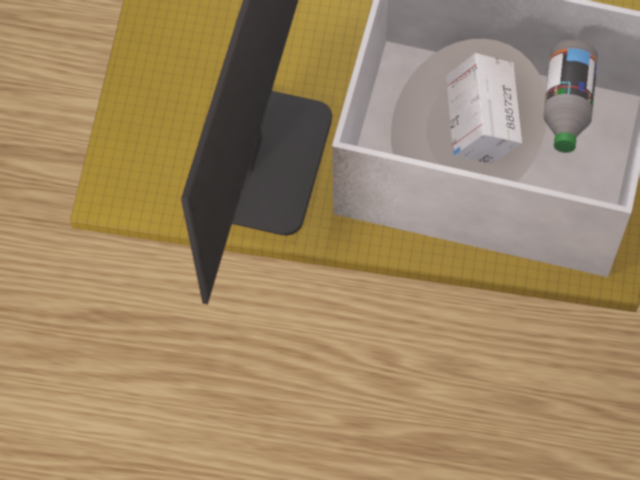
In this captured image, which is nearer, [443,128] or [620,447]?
[443,128]

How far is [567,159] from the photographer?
2560 millimetres

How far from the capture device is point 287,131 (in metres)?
2.576

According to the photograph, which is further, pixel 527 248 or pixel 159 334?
pixel 159 334

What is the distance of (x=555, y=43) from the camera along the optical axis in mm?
2524

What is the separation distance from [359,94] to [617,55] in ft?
1.245

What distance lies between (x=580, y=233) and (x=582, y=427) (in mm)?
822

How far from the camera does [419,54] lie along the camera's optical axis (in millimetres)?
2632

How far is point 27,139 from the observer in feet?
11.032

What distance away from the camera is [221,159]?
2.219 metres

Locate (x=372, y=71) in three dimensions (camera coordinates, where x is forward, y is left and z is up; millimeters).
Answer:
(2545, -76, 243)

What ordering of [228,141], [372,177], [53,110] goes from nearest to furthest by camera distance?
[228,141]
[372,177]
[53,110]

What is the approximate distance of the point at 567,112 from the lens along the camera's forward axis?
7.785 feet

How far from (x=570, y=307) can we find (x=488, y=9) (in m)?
0.881

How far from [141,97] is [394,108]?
1.231 ft

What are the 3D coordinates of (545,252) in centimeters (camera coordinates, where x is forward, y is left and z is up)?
(246.8, -31.6, -1.8)

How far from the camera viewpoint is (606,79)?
2579mm
